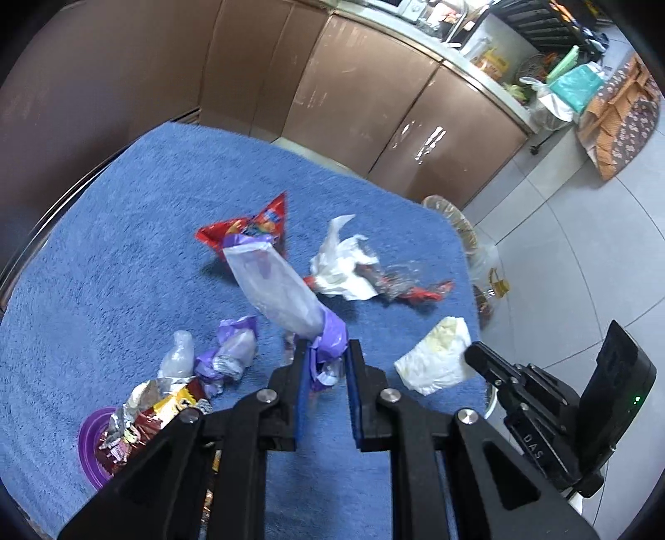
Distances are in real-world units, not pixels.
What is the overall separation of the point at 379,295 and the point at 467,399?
17.8 centimetres

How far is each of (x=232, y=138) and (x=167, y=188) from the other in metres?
0.143

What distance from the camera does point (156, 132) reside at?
0.290 m

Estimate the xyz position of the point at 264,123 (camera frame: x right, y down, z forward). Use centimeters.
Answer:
(-24.4, -59.4, 81.4)

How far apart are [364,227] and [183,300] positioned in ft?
0.791

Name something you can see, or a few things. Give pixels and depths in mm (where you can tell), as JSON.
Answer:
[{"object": "napkin", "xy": [437, 357], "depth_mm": 191}, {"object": "blue terry towel", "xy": [125, 233], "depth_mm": 206}, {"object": "purple-and-clear crumpled plastic wrapper", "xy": [277, 287]}]

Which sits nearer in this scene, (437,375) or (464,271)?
(437,375)

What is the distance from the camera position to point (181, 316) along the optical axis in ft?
0.648

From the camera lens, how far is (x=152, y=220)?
0.226 m

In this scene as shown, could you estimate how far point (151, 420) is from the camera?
0.109 meters

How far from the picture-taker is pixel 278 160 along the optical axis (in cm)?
34.4

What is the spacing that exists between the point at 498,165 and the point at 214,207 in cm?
108.2

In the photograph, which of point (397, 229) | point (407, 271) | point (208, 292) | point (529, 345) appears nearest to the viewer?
point (208, 292)

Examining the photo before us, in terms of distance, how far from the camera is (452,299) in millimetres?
339

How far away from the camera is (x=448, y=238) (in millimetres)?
410

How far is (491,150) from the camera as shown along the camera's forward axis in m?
0.787

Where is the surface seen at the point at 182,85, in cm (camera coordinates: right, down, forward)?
(-29.1, -38.6, 33.1)

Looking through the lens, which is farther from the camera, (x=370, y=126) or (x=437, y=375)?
(x=370, y=126)
